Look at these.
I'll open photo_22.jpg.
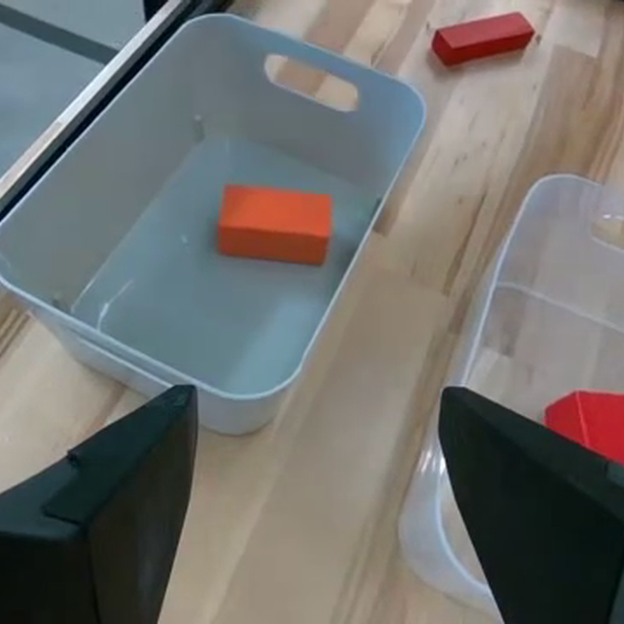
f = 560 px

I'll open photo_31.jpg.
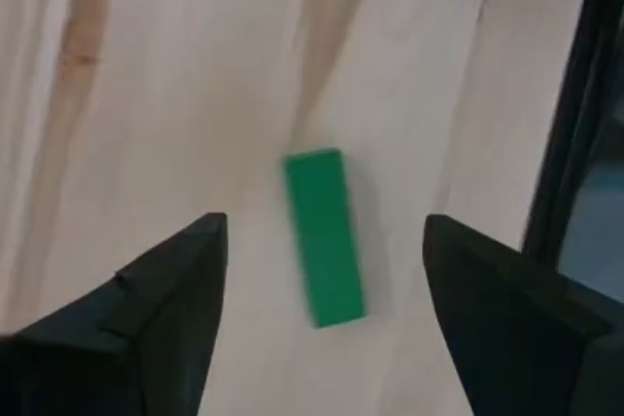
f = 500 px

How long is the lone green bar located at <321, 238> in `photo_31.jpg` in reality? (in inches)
3.1
